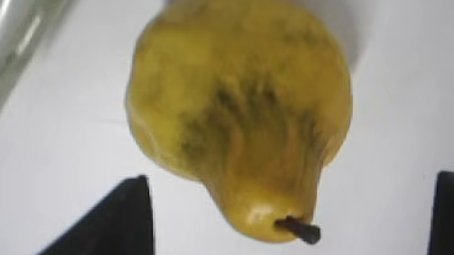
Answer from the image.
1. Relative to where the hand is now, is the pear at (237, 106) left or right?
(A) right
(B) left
B
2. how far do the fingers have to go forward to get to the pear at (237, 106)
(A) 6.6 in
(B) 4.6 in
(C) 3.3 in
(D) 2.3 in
D
